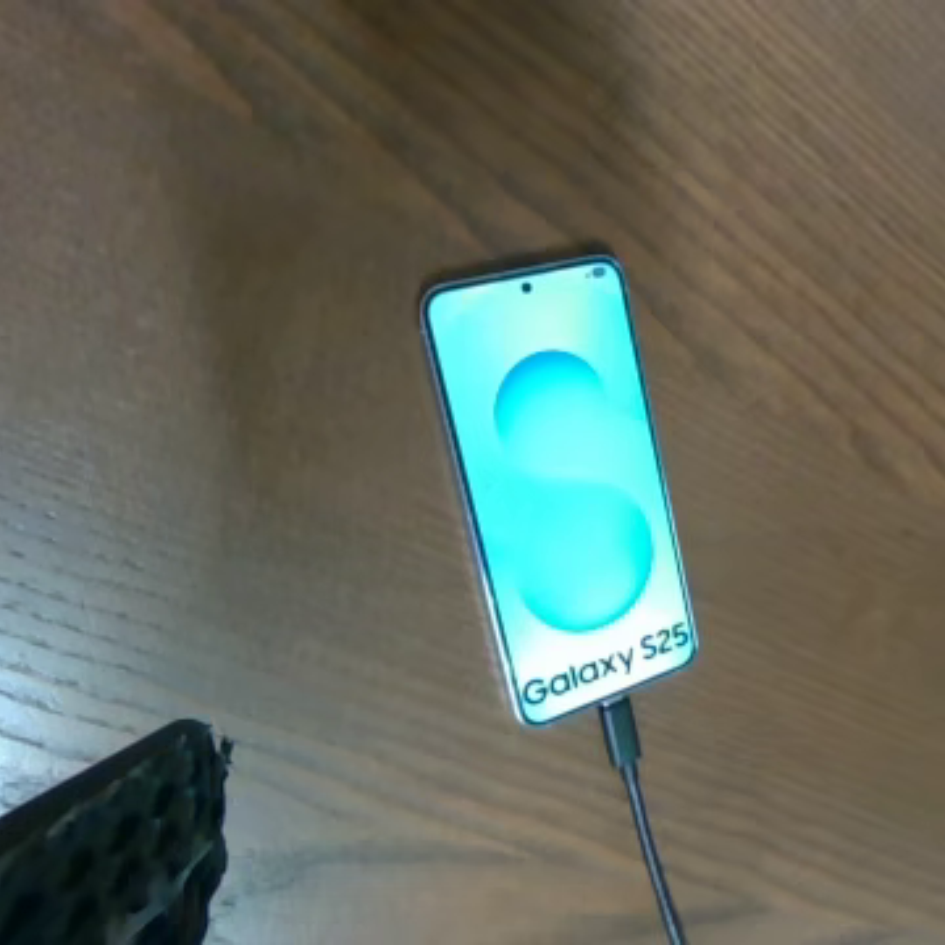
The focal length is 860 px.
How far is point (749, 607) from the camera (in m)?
0.33
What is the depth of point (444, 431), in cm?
26.7
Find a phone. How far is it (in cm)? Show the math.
Pixel: (526, 326)
Edges: (517, 270), (604, 699)
Size in pixels = √((604 - 517)² + (699 - 270)²) = 438 px
Physical size ≈ 14.5 cm
Distance from the camera = focal length × physical size / size in pixels = 860 × 14.5 / 438 = 28.5 cm
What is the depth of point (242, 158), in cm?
23.6
